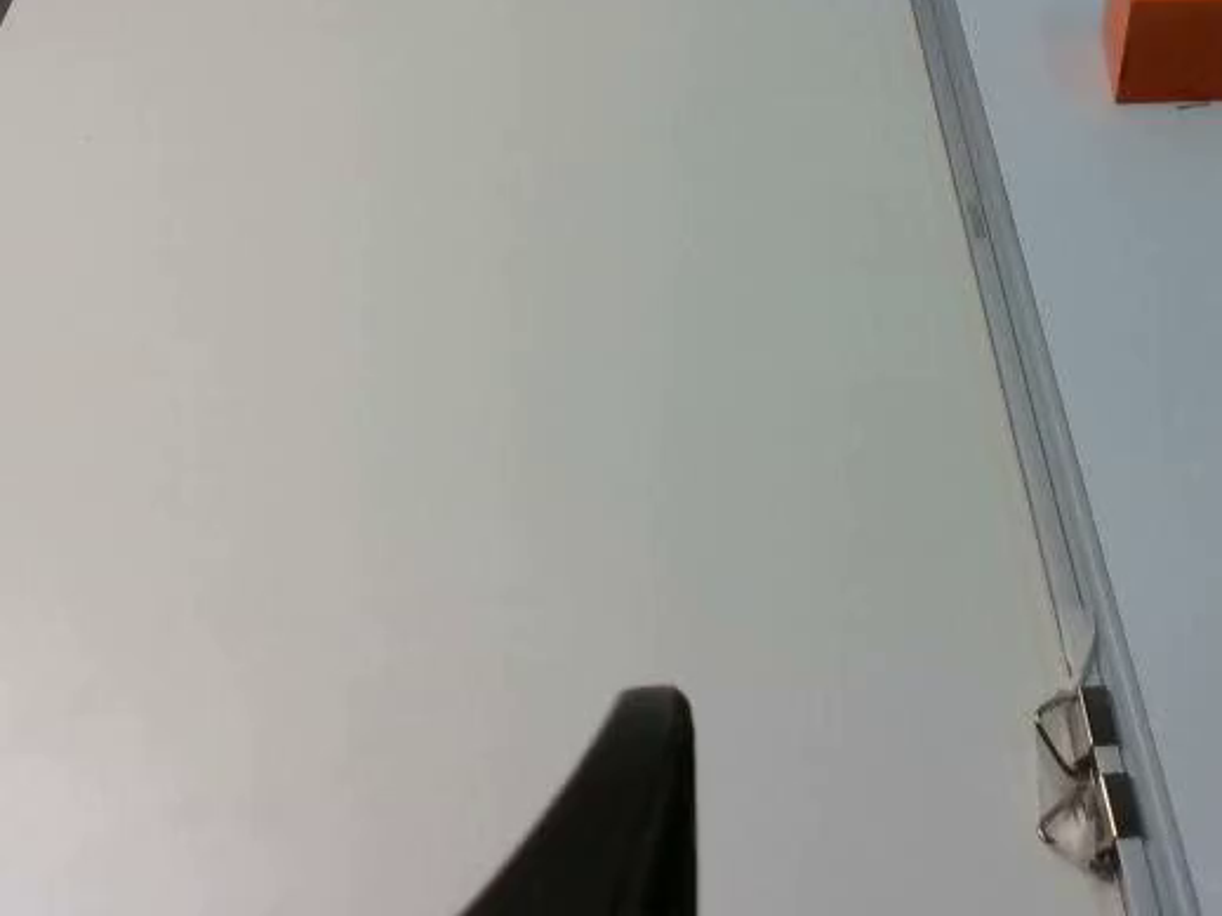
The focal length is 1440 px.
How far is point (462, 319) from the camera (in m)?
0.54
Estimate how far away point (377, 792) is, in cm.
41.9
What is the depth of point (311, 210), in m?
0.58
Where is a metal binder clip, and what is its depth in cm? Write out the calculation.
Position in the image: (1086, 797)
Edge pixels: (1082, 686), (1090, 872)
Apparent size = √((1090 - 1082)² + (872 - 686)²) = 186 px
Real size ≈ 5.3 cm
Depth = focal length × real size / apparent size = 1440 × 5.3 / 186 = 41.0 cm
